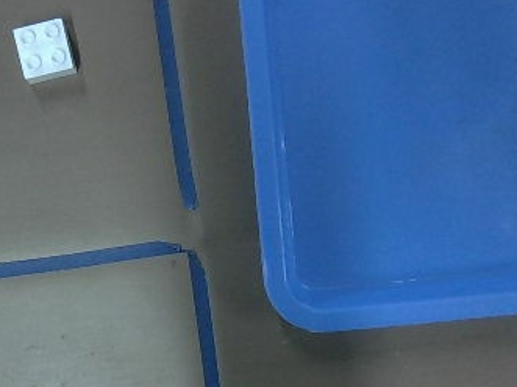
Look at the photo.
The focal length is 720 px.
Q: To grasp the white block, what opening width is needed?
A: Approximately 3.4cm.
Q: Let me know the depth of the white block.
A: Approximately 46.9cm.
